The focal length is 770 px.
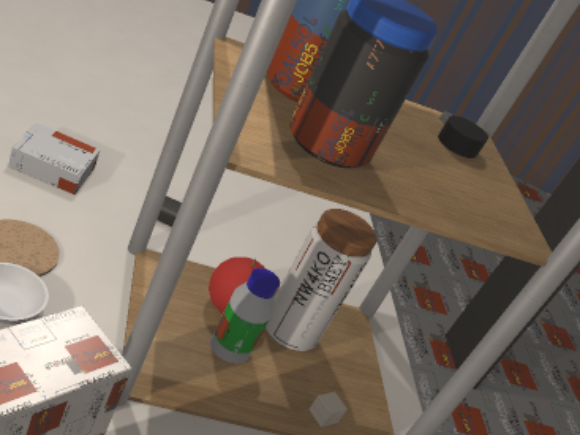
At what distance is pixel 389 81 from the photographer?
0.574 metres

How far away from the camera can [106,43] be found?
125.4 cm

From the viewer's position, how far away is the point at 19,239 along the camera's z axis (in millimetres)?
802

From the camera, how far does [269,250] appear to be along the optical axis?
0.978 meters

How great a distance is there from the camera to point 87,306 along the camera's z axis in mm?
771

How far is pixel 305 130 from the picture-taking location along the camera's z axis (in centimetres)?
60.7

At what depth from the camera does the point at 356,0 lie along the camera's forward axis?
567 mm

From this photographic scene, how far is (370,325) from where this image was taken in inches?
37.02
